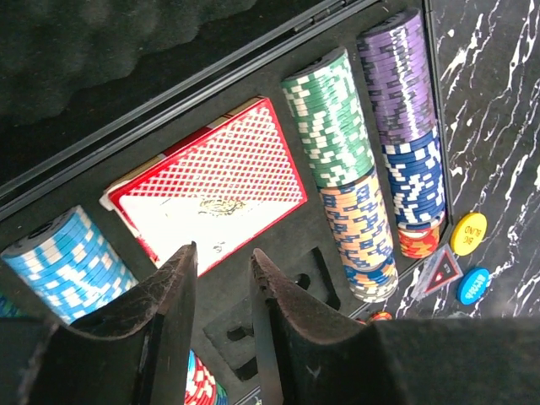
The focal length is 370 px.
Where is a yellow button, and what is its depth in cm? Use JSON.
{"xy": [470, 231], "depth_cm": 39.5}
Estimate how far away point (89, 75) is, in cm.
15.1
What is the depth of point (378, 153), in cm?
22.6
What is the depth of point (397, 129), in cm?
21.6
